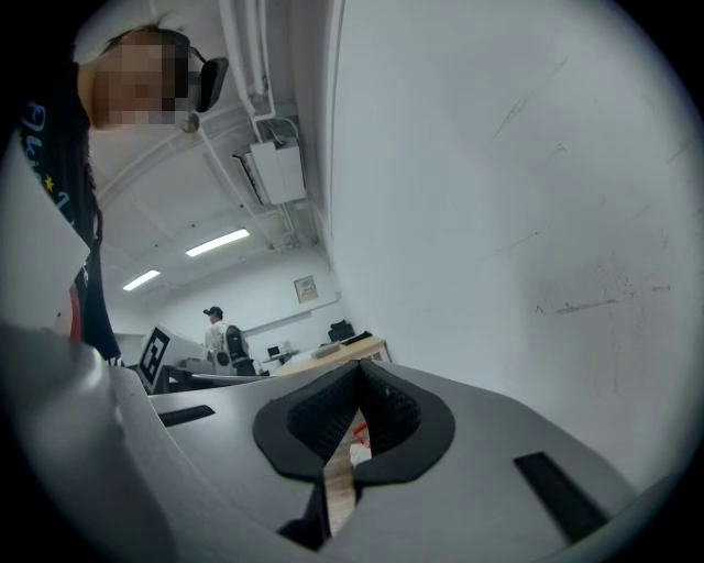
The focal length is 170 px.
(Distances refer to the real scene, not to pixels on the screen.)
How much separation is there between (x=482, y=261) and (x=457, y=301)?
5.61 inches

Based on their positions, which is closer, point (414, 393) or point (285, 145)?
point (414, 393)

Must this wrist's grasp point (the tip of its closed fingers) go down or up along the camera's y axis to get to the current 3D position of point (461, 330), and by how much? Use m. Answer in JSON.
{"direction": "down", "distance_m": 0.093}

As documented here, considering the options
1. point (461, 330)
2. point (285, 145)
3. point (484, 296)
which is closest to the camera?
point (484, 296)

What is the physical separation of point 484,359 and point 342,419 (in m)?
0.430

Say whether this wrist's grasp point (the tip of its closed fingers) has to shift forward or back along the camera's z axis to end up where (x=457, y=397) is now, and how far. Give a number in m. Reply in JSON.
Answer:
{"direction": "back", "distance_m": 0.051}

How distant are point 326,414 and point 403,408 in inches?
1.50

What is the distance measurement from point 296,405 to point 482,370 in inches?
19.43

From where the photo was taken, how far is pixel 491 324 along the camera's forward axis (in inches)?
11.64

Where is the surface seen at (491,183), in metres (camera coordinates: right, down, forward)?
(0.224, -0.155, 0.207)

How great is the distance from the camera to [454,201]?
0.297m

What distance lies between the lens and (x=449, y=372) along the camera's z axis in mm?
494

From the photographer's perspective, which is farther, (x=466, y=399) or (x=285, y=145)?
(x=285, y=145)

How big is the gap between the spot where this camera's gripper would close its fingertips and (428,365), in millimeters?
705

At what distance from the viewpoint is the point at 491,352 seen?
30.4 cm

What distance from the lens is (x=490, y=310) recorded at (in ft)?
0.957

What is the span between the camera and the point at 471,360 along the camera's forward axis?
37.6 cm

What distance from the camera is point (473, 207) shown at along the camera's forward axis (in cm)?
26.0

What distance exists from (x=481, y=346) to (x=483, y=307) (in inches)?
4.46

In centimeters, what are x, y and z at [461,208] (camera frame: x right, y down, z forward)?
(21.3, -13.8, 28.8)

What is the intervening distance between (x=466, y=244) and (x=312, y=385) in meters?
0.369

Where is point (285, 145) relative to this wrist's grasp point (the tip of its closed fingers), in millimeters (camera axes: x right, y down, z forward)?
(-723, -1423, 1285)

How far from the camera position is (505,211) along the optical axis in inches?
8.04

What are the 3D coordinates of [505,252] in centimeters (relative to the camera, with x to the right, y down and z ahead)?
(26.0, -4.3, 22.9)

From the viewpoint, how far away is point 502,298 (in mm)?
258

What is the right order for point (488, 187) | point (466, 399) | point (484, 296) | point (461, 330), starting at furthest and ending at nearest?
point (461, 330)
point (484, 296)
point (488, 187)
point (466, 399)

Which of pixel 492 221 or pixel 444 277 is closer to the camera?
pixel 492 221
